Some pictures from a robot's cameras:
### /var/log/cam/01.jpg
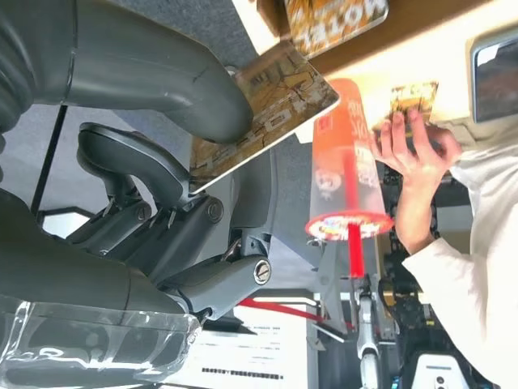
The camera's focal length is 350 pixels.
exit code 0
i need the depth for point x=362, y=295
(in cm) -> 197.4
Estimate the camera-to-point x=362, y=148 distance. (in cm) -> 39.8
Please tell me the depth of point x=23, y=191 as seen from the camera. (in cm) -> 225.8
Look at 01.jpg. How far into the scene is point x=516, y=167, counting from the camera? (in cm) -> 76.8
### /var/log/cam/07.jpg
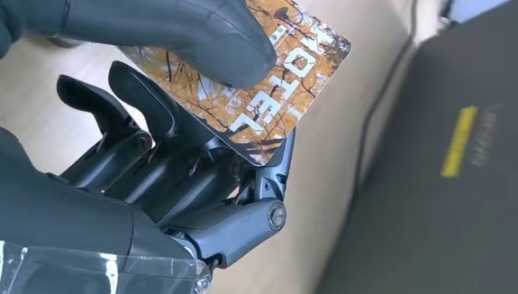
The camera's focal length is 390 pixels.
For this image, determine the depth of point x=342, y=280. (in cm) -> 34.8
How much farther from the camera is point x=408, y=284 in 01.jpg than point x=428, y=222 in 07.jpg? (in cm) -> 163.2
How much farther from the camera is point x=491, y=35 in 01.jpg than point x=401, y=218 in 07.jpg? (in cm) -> 5.8
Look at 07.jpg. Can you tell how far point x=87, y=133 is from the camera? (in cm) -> 22.5
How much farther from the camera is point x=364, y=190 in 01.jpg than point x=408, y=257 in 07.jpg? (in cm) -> 7.7
